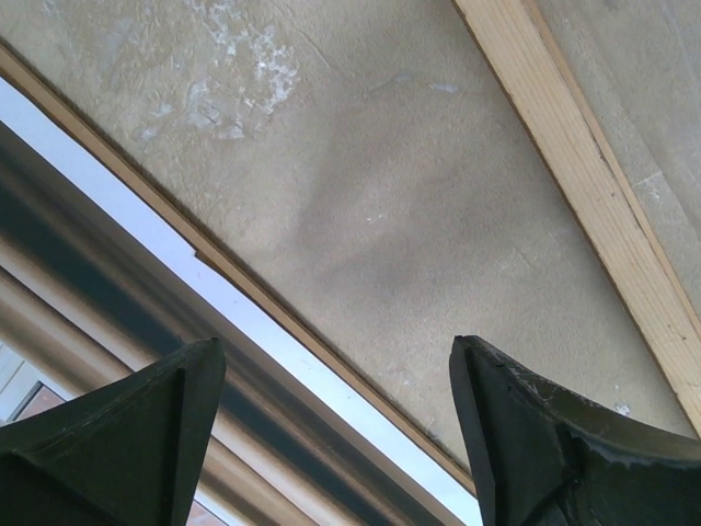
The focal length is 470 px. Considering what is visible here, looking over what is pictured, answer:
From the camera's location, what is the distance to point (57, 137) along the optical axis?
0.185m

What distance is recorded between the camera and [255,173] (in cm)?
18.1

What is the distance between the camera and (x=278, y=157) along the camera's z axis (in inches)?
6.96

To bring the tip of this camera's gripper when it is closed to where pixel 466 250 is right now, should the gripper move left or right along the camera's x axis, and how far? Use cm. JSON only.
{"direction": "right", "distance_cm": 4.7}

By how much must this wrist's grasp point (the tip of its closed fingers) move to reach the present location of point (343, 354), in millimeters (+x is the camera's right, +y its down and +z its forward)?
(1, 14, 59)

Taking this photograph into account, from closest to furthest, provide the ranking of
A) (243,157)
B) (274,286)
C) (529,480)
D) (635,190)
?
(529,480), (635,190), (243,157), (274,286)

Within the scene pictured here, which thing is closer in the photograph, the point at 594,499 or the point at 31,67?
the point at 594,499

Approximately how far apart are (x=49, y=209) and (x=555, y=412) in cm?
20.7

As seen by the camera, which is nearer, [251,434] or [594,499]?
[594,499]

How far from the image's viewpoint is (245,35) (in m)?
0.162

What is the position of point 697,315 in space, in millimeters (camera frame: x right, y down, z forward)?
(127, 19, 167)

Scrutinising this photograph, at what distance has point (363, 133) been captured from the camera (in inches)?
6.58

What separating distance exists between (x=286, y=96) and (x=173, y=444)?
118mm

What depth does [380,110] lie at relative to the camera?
0.163 meters

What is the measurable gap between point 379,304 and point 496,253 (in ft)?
0.167

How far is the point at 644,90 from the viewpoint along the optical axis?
0.144 metres

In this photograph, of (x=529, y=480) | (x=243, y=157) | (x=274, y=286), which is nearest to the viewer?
(x=529, y=480)

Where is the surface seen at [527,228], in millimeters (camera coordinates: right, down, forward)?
(64, -12, 169)

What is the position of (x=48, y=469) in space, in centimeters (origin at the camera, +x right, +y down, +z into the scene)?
(-4.3, 2.9, 6.7)

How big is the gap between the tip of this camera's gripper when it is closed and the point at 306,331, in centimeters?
5.7

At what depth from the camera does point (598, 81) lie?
0.479 feet

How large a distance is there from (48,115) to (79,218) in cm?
4.1

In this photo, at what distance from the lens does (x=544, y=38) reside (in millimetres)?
136

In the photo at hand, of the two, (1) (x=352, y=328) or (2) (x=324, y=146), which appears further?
(1) (x=352, y=328)

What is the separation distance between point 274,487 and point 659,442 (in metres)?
0.219

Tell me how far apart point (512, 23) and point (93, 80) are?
150mm

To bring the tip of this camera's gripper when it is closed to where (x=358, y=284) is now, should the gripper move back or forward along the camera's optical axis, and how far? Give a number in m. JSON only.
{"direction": "forward", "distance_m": 0.044}
